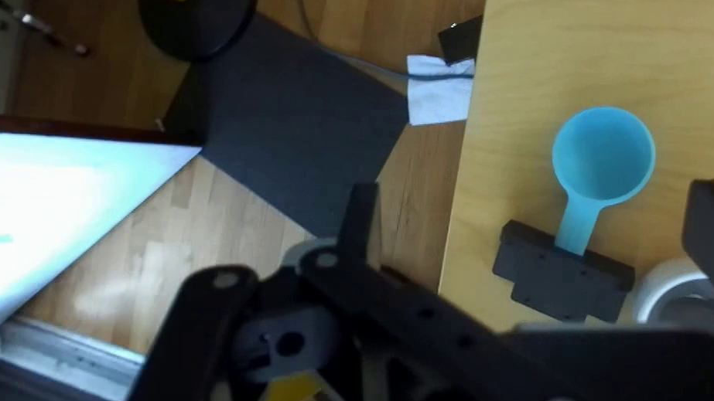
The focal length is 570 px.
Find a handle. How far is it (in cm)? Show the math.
Location: (582, 210)
Endpoints: (568, 251), (586, 200)
Apparent size = √((586 - 568)² + (251 - 200)²) = 54 px
Actual size ≈ 4.0 cm
Depth = focal length · actual size / apparent size = 570 · 4.0 / 54 = 42.2 cm
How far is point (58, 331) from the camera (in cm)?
158.8
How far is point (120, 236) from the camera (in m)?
1.539
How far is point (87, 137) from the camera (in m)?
1.072
